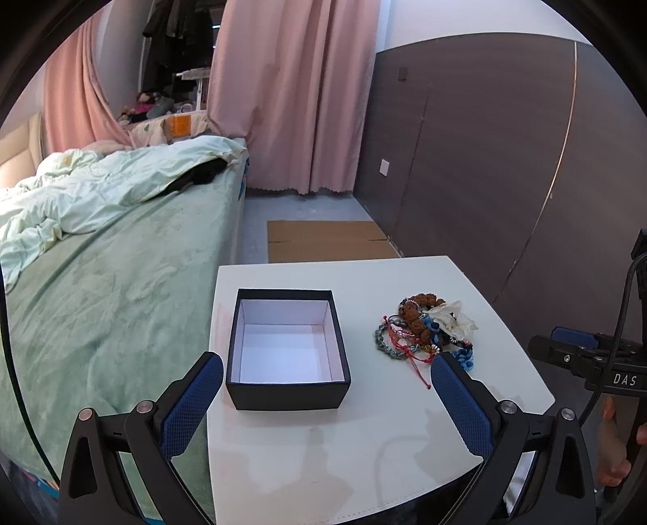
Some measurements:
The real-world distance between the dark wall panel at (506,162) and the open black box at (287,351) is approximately 83.1 centimeters.
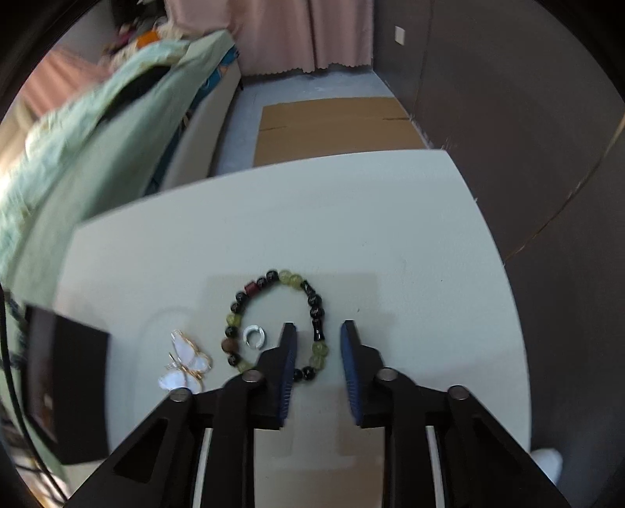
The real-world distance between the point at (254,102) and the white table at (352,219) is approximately 126.6 centimeters.
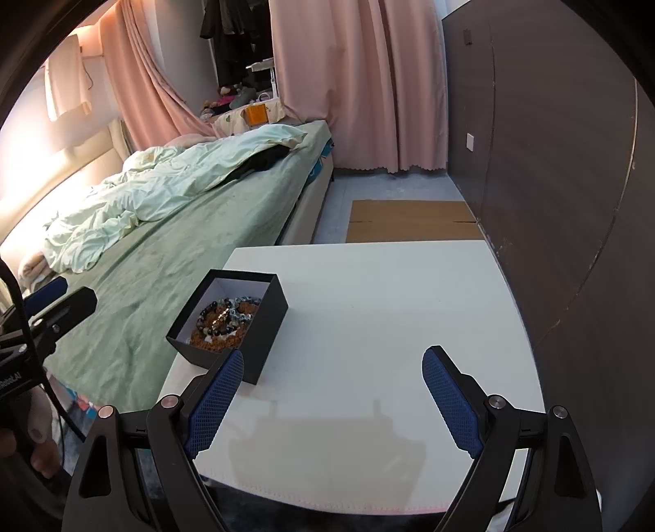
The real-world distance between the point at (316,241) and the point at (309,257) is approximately 80.0 centimeters.
